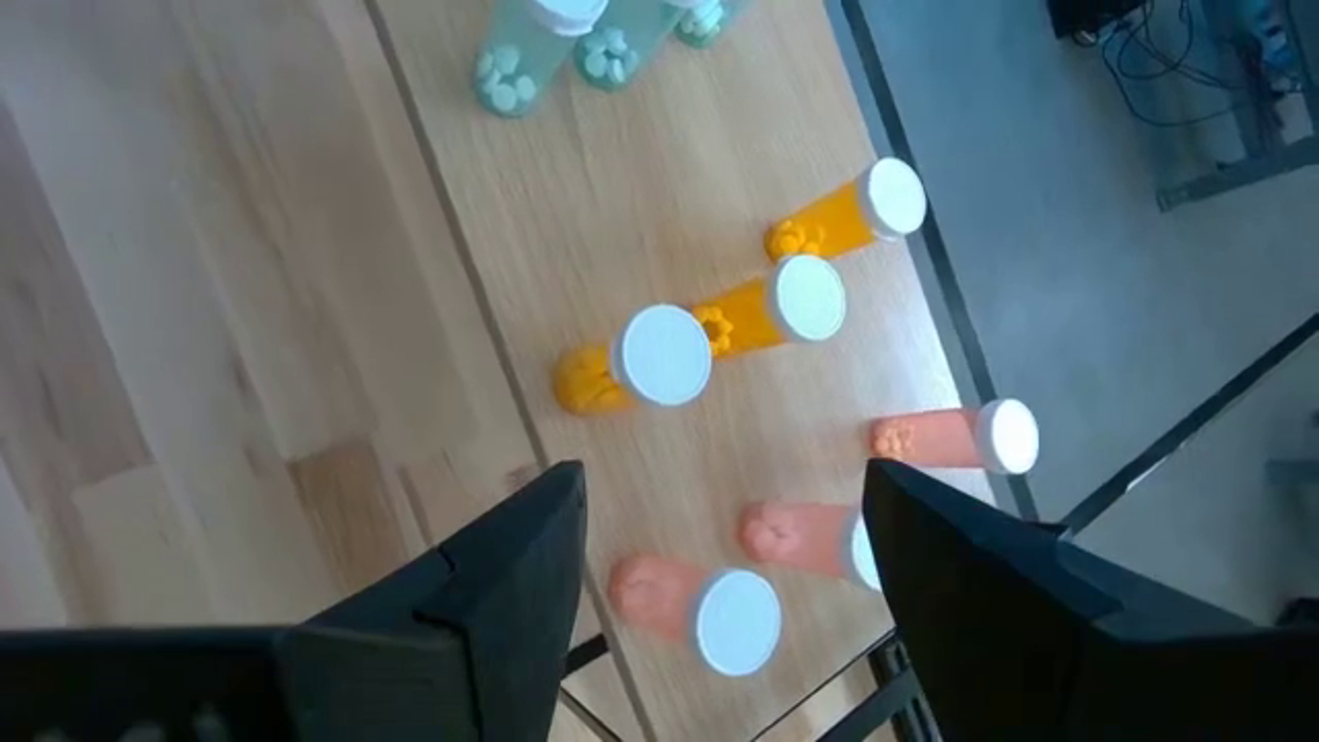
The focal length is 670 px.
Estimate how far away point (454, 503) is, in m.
0.34
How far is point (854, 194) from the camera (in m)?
0.24
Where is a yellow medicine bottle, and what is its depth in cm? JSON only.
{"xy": [872, 209], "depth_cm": 23.1}
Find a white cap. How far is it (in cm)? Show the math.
Pixel: (738, 615)
Opposite edges: (736, 569), (736, 675)
Apparent size = 675 - 569 = 106 px
Real size: about 2.6 cm
Distance = focal length * real size / apparent size = 670 * 2.6 / 106 = 16.4 cm
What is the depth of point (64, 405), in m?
0.27
